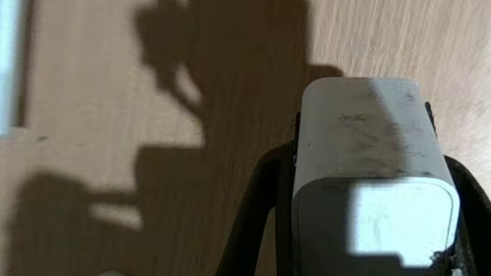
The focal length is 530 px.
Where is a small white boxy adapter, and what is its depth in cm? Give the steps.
Position in the image: (375, 195)
Edges: (294, 234), (455, 234)
Size in pixels = 455 - 294 = 161 px
Actual size ≈ 2.9 cm
Depth = focal length × actual size / size in pixels = 530 × 2.9 / 161 = 9.5 cm
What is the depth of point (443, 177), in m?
0.09
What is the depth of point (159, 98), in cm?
22.4
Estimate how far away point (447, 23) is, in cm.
20.0
